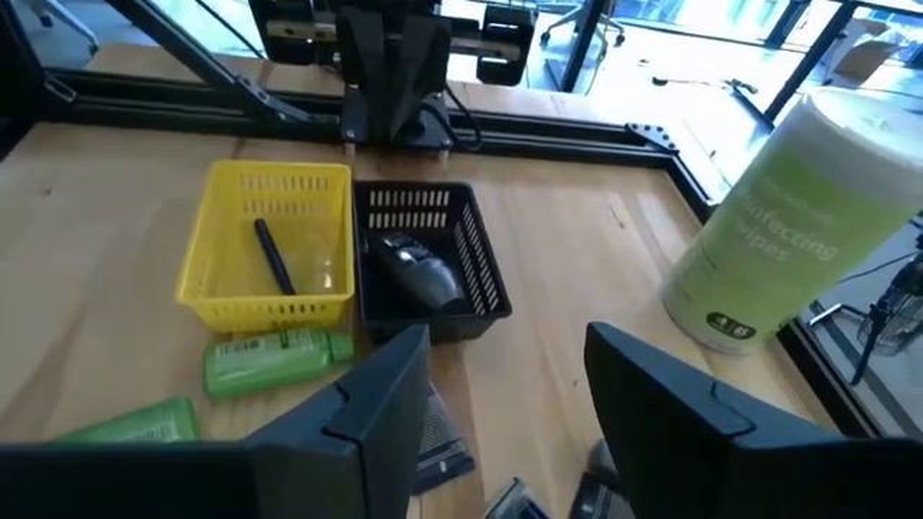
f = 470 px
In the left-right direction, the yellow tray near <274, 237> is displaced from the claw by 18.8 cm to the left.
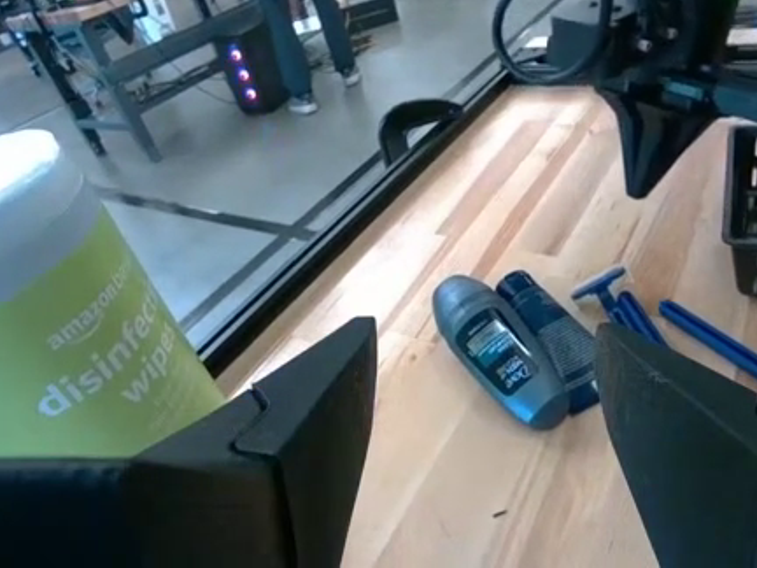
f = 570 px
In the left-right direction, the dark tubes near <514, 344> is displaced from the claw by 3.3 cm to the right.
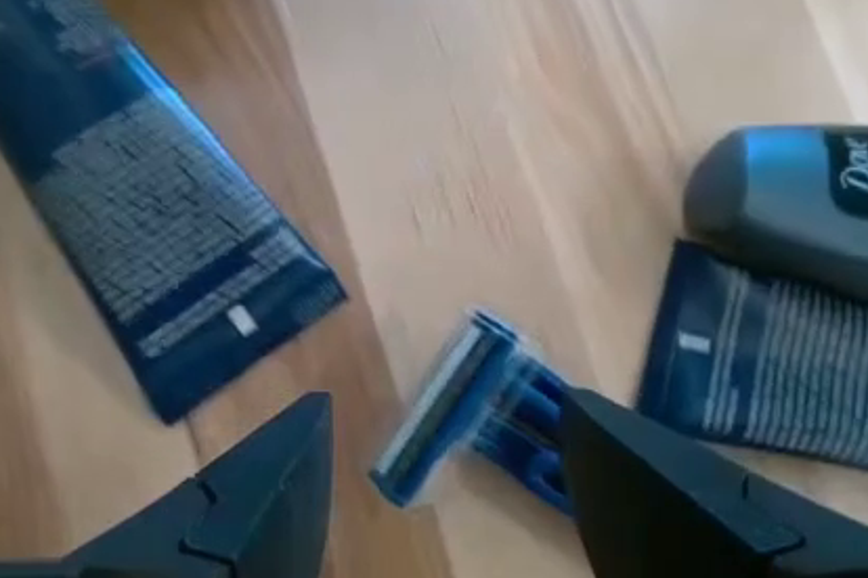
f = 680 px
In the left-right direction, the blue razor near <466, 426> is displaced from the claw by 0.4 cm to the right.
